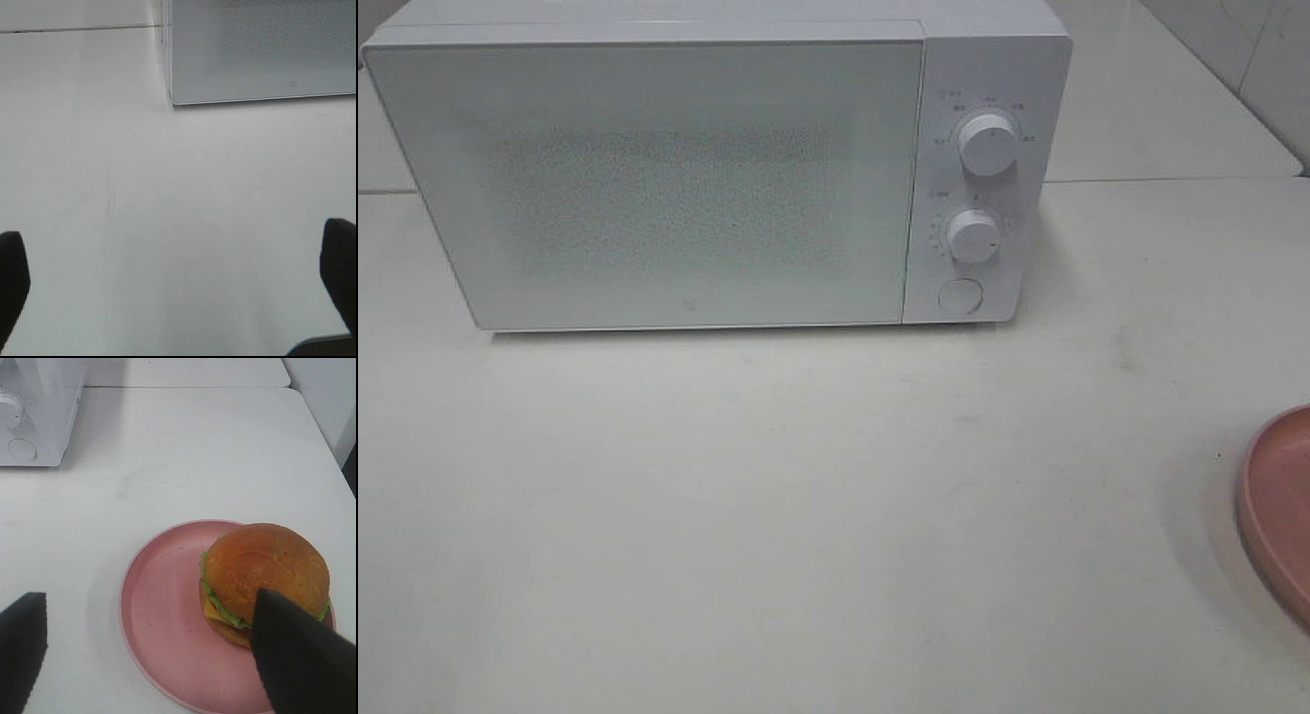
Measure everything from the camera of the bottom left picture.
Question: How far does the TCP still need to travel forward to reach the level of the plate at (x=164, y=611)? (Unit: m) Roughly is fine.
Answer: 0.22 m

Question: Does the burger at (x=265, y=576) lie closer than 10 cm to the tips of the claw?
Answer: nope

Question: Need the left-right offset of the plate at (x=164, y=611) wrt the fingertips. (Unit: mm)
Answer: right 20 mm

